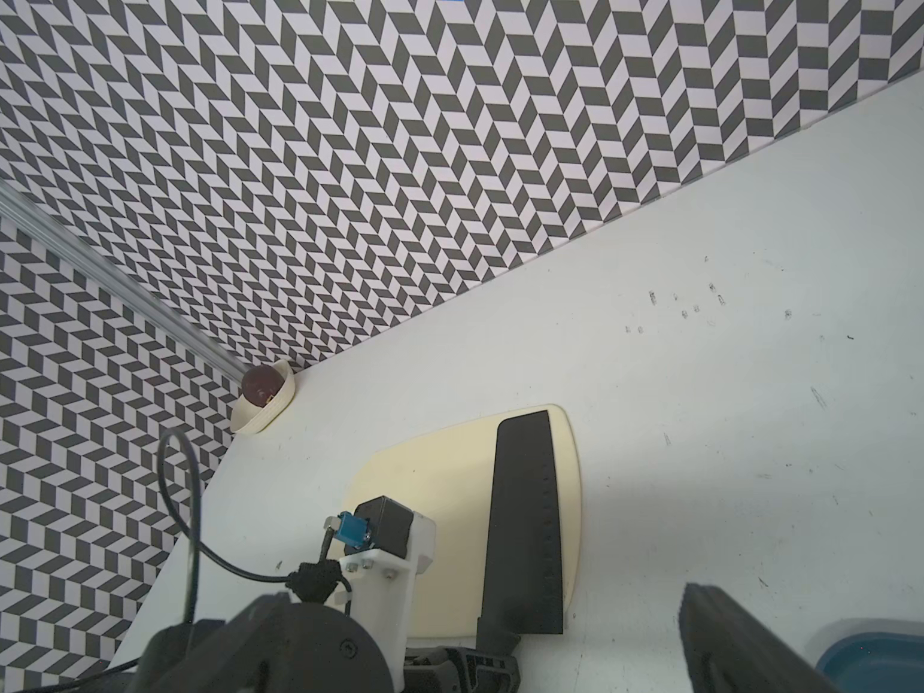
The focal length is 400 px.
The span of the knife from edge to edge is 5.8 cm.
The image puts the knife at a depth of 33.2 cm.
